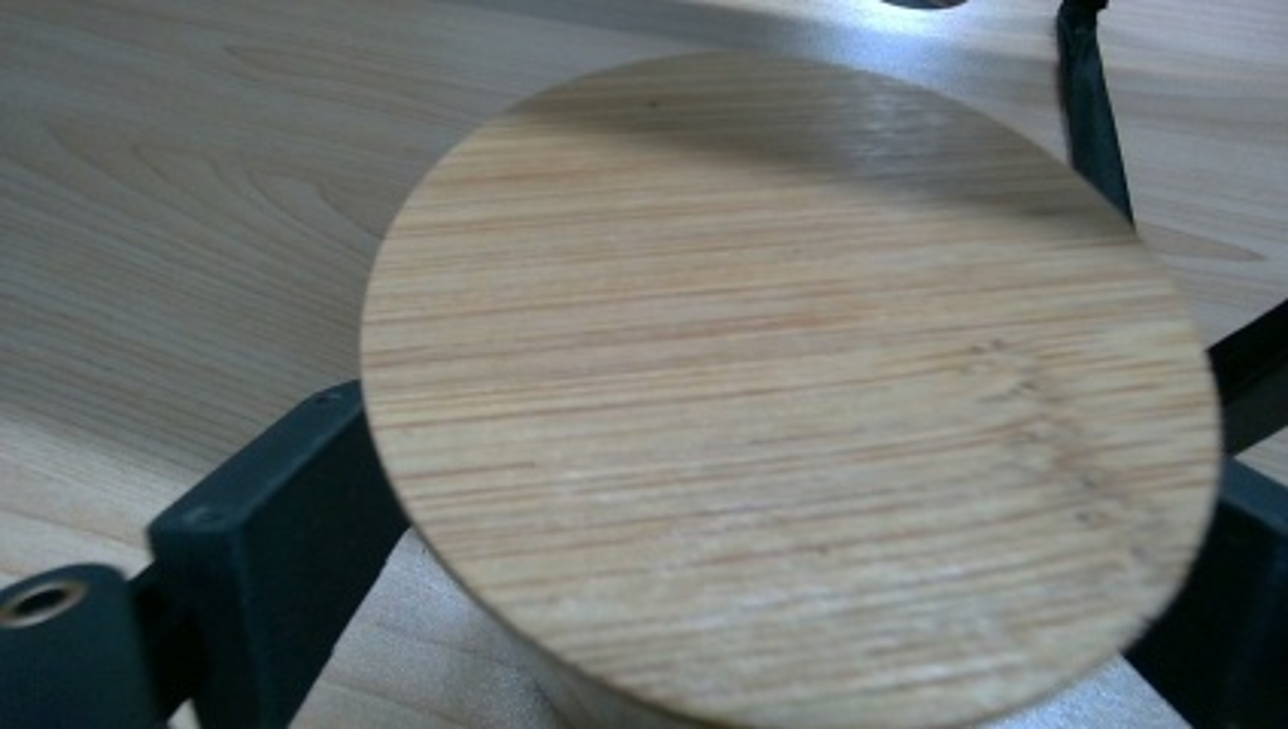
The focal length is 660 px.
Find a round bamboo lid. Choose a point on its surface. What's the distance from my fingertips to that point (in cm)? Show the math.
Where the fingertips would meet: at (695, 404), depth ≈ 11.2 cm
Round bamboo lid: at (791, 396), depth ≈ 6.2 cm
Forward = object depth - fingertip depth = 6.2 - 11.2 = -5.0 cm
Right of the fingertips ≈ 0.5 cm
Down from the fingertips ≈ -0.4 cm
Total distance = sqrt(forward^2 + right^2 + down^2) = sqrt((-5.0)^2 + 0.5^2 + (-0.4)^2) = 5.0 cm
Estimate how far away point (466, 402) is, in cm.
6.0
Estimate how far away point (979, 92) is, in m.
0.256
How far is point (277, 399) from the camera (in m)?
0.170
